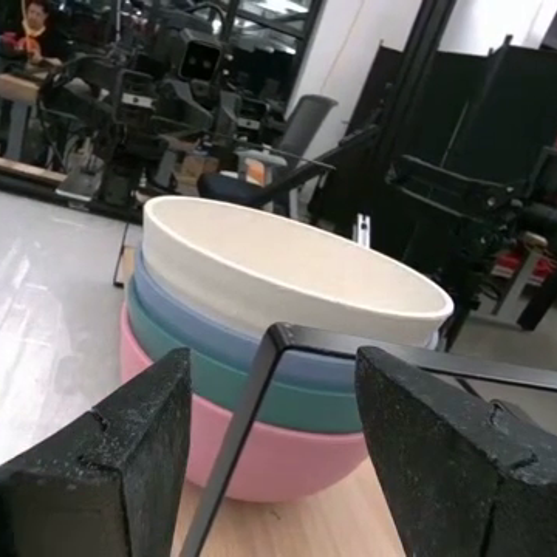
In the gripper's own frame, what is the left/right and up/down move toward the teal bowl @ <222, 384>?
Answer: left 1.4 cm / down 5.8 cm
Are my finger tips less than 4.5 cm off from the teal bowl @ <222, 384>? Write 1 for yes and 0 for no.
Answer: 0
